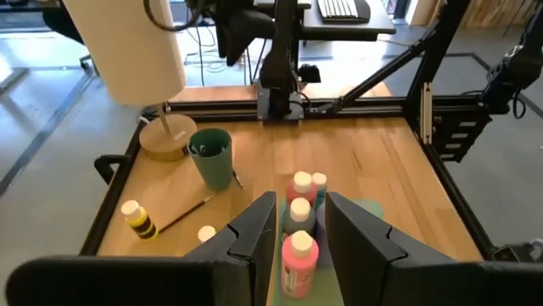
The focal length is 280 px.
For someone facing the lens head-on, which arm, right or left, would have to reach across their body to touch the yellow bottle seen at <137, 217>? left
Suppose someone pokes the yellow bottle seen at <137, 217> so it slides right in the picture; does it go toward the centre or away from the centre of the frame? toward the centre
